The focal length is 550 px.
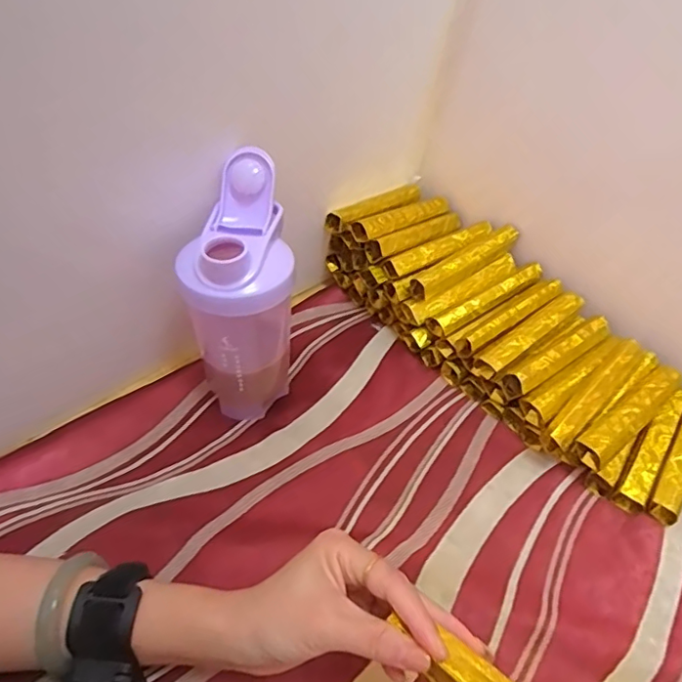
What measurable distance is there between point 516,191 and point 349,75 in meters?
0.242

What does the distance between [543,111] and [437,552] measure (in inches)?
17.80

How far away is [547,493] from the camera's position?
450mm

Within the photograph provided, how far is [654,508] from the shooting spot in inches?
17.10

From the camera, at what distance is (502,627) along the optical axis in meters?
0.370

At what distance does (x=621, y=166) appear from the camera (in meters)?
0.591

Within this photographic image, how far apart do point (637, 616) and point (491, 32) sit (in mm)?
508

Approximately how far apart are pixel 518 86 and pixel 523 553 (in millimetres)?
447

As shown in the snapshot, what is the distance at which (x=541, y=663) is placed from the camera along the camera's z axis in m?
0.358

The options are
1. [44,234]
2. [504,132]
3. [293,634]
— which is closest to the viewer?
[293,634]

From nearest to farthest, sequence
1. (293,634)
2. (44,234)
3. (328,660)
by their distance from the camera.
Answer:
(293,634) → (328,660) → (44,234)

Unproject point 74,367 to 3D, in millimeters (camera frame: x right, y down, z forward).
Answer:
(-240, 24, 495)

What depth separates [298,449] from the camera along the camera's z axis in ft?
1.534

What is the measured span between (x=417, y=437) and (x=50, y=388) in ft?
1.091

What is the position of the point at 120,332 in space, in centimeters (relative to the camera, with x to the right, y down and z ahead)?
(-20.0, -0.8, 49.8)

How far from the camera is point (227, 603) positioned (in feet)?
0.974

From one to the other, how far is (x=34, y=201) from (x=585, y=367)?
45.7 cm

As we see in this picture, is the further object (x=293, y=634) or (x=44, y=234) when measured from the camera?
(x=44, y=234)

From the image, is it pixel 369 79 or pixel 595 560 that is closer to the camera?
pixel 595 560

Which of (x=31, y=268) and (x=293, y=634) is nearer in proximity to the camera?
(x=293, y=634)

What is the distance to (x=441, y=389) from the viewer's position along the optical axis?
0.525 metres

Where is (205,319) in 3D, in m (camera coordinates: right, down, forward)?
(-0.100, -0.016, 0.406)

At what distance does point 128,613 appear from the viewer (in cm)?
30.2
